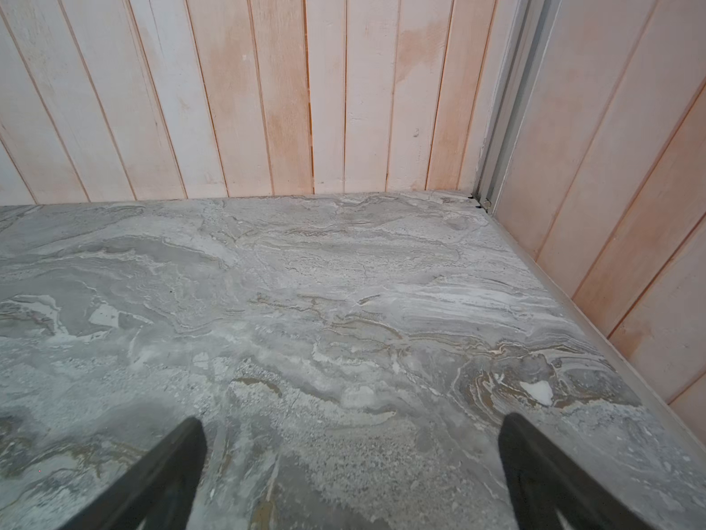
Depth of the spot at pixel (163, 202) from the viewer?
16.8 inches, roughly.
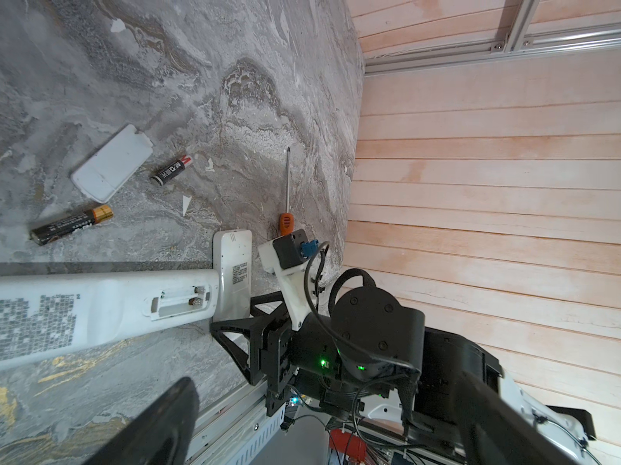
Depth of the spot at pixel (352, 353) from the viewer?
7.3 inches, roughly.
